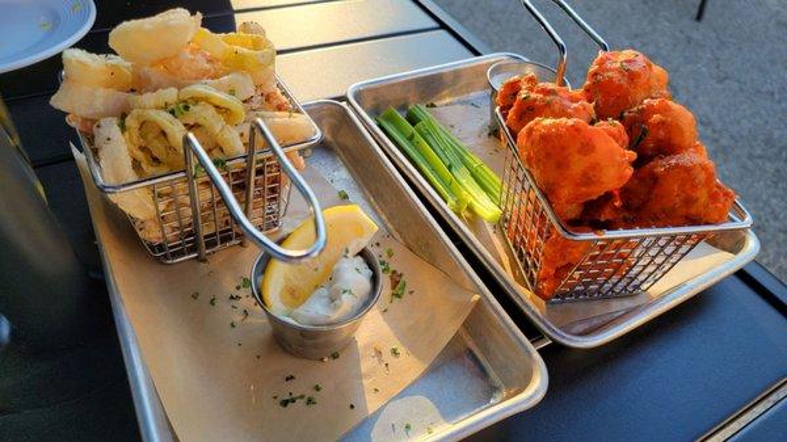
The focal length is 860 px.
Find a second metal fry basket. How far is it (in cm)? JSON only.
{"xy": [593, 248], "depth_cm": 40.3}
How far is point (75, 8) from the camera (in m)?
0.57
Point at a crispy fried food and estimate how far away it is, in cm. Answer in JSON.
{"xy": [573, 160], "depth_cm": 39.9}
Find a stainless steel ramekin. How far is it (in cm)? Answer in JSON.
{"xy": [316, 333], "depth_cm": 38.7}
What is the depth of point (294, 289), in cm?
41.2
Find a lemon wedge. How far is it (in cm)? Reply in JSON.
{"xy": [320, 266], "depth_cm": 42.0}
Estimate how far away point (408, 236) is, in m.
0.48
